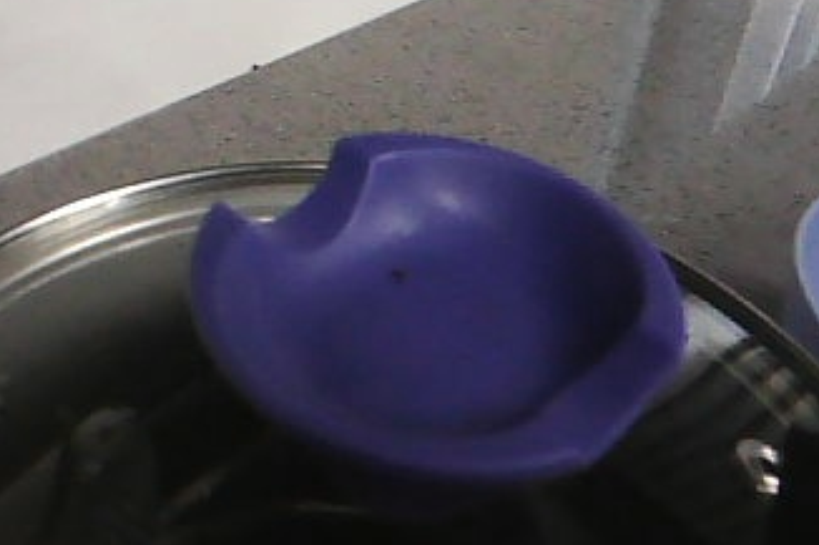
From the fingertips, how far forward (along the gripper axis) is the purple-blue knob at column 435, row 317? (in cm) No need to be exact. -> approximately 4 centimetres
